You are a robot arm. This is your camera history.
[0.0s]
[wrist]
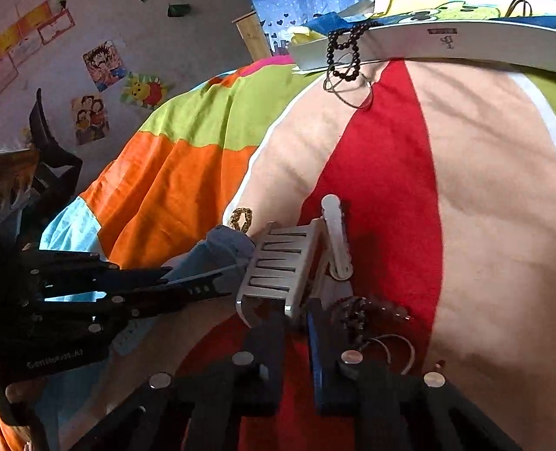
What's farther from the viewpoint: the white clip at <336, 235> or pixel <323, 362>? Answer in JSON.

{"result": "white clip at <336, 235>"}

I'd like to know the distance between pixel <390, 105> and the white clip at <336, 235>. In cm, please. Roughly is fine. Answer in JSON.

{"result_cm": 11}

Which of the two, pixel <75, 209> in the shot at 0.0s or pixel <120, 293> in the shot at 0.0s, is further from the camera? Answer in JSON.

{"result": "pixel <75, 209> in the shot at 0.0s"}

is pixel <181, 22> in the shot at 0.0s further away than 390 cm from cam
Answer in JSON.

{"result": false}

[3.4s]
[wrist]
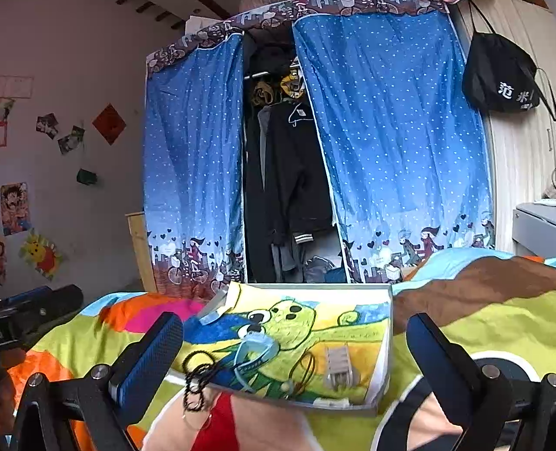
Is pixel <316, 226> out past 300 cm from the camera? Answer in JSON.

{"result": false}

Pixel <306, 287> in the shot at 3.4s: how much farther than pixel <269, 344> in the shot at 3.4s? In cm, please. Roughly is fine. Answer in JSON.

{"result_cm": 13}

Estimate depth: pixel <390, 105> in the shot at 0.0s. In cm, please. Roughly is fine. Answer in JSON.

{"result_cm": 18}

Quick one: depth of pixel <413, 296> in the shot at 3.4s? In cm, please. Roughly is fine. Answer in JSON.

{"result_cm": 45}

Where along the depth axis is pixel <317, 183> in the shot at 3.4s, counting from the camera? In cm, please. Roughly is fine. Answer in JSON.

{"result_cm": 112}

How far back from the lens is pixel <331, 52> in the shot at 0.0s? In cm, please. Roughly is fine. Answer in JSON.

{"result_cm": 19}

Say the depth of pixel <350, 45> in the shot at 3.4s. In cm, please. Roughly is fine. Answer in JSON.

{"result_cm": 88}

